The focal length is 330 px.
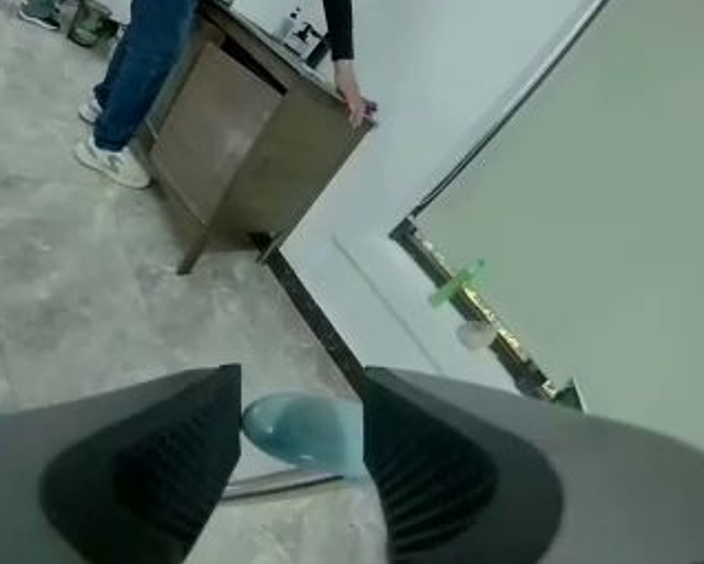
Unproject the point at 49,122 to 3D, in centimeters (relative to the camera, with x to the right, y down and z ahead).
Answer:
(-118.2, -58.3, 87.8)

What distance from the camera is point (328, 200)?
50.12 inches

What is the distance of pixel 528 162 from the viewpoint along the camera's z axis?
1.107 meters

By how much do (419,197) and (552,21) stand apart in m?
0.787

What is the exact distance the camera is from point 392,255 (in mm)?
1311

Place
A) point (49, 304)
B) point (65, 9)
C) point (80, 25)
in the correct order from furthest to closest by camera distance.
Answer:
1. point (65, 9)
2. point (80, 25)
3. point (49, 304)

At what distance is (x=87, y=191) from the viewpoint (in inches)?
35.02

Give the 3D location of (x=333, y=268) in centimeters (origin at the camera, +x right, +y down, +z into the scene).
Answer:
(-7.2, -5.0, 130.1)

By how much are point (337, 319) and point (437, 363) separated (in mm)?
404

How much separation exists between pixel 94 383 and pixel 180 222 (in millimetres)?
729

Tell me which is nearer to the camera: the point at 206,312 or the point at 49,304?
the point at 49,304

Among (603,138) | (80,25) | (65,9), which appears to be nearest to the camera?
(603,138)

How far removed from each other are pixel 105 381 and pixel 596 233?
59.64 inches

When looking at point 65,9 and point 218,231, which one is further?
point 65,9

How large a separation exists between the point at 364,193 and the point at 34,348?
1.113m

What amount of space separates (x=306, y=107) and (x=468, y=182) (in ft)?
2.287

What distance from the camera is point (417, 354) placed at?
3.941 feet

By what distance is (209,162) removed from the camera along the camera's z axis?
0.877 m

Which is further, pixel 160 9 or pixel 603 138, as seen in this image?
pixel 603 138

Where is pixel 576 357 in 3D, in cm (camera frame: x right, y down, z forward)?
(80.5, 29.2, 113.4)

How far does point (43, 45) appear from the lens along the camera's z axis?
1.034m

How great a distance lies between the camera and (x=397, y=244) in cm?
141.3

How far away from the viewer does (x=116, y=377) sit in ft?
2.254
